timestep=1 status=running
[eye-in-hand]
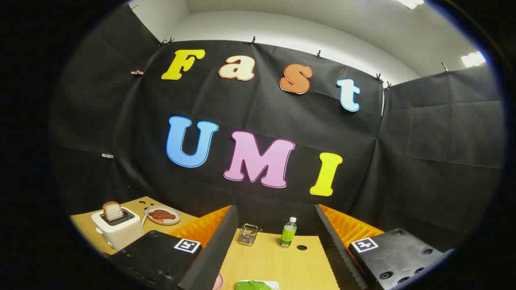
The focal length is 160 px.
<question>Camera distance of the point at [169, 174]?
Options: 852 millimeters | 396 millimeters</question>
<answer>852 millimeters</answer>
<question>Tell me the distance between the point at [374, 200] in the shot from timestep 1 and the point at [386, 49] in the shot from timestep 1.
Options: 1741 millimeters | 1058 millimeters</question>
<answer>1741 millimeters</answer>
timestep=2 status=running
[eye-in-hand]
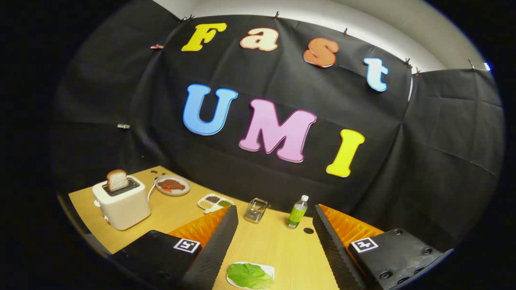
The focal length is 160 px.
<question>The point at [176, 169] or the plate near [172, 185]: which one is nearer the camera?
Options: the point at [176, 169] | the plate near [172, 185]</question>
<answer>the plate near [172, 185]</answer>
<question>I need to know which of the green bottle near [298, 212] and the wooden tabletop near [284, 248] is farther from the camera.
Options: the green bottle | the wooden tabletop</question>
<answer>the green bottle</answer>
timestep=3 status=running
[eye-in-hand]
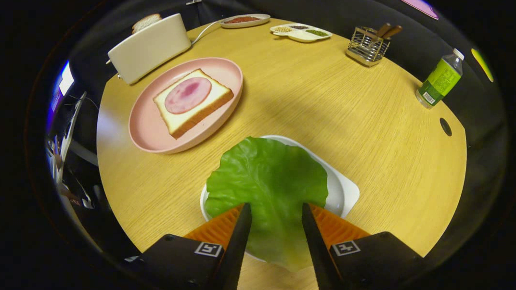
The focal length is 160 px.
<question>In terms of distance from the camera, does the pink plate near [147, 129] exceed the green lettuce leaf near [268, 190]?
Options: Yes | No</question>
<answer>Yes</answer>
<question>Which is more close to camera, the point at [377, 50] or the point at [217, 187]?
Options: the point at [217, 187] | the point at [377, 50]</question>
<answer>the point at [217, 187]</answer>
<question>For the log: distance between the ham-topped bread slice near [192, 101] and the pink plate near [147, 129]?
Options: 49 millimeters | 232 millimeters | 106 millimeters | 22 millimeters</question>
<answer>106 millimeters</answer>
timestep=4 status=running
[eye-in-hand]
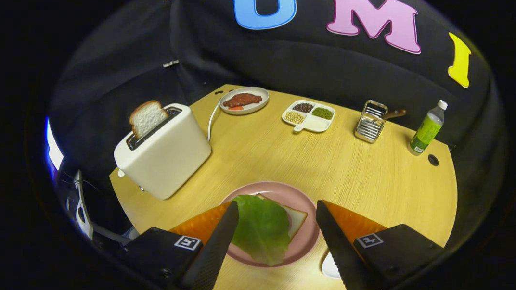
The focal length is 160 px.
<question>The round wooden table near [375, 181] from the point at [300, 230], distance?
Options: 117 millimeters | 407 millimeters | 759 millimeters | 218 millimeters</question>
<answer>218 millimeters</answer>
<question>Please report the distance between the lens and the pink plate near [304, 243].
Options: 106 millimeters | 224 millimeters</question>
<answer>224 millimeters</answer>
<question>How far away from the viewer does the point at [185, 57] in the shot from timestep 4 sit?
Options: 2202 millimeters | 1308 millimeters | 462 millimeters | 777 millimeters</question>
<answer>777 millimeters</answer>
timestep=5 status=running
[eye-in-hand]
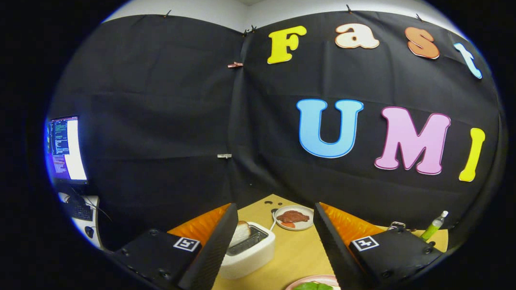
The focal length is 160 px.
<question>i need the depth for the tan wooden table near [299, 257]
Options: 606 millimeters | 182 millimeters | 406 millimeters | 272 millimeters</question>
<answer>406 millimeters</answer>
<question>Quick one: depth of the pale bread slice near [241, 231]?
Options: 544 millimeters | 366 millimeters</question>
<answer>366 millimeters</answer>
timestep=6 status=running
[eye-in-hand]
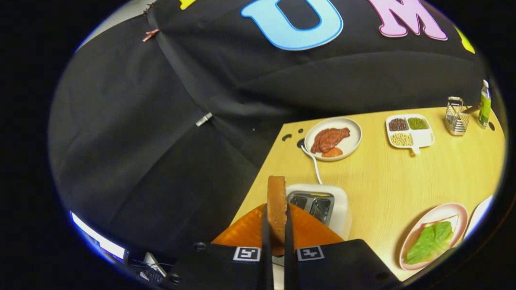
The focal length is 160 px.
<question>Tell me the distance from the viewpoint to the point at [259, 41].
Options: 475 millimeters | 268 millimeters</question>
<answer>475 millimeters</answer>
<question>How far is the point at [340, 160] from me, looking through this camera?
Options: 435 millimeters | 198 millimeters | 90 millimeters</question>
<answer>435 millimeters</answer>
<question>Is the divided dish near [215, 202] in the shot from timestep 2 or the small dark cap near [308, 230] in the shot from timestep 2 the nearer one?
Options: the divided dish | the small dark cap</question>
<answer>the small dark cap</answer>
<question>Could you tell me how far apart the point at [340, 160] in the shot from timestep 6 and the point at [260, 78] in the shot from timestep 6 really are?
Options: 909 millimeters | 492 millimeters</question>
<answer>492 millimeters</answer>
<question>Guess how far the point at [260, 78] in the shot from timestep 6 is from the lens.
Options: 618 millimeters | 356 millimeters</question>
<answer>618 millimeters</answer>
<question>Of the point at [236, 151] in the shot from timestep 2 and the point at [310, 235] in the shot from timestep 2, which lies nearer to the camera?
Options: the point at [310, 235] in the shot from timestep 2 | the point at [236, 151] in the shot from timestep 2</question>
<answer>the point at [310, 235] in the shot from timestep 2</answer>
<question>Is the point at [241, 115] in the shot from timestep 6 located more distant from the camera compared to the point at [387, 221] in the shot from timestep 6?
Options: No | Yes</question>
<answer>Yes</answer>
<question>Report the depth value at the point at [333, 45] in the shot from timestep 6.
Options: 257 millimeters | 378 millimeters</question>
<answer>378 millimeters</answer>
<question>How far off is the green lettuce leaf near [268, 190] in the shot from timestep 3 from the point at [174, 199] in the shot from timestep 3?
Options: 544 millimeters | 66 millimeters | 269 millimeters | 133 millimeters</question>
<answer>133 millimeters</answer>
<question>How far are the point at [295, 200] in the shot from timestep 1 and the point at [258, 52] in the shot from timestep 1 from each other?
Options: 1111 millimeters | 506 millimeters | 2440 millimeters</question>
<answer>1111 millimeters</answer>
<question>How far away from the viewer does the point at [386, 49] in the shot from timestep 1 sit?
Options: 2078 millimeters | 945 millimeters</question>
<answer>945 millimeters</answer>
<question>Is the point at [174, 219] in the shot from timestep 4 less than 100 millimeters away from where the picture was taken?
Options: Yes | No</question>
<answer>No</answer>
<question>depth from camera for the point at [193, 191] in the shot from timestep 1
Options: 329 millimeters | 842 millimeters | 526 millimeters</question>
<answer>842 millimeters</answer>
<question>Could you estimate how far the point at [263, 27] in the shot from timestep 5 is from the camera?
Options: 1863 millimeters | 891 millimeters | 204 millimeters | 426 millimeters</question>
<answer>891 millimeters</answer>
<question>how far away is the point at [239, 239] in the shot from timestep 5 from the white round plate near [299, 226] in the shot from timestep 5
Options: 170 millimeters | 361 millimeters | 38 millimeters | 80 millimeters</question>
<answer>361 millimeters</answer>
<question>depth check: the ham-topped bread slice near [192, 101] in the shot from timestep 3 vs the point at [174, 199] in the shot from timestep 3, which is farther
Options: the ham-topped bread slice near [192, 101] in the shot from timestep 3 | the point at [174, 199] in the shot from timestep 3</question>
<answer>the ham-topped bread slice near [192, 101] in the shot from timestep 3</answer>
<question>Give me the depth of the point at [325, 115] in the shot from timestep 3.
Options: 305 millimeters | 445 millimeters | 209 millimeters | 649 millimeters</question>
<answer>209 millimeters</answer>
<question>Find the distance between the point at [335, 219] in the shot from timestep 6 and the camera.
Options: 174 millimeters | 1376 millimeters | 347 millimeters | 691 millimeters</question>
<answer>174 millimeters</answer>
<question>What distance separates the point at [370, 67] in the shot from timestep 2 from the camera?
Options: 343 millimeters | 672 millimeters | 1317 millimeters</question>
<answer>672 millimeters</answer>
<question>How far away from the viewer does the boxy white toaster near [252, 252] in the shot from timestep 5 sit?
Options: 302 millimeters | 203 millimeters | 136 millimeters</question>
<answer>302 millimeters</answer>
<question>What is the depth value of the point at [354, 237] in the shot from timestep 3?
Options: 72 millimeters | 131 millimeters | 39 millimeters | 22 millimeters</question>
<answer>72 millimeters</answer>
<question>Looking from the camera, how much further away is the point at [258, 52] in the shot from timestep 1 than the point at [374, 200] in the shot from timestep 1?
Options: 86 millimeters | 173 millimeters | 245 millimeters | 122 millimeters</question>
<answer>173 millimeters</answer>
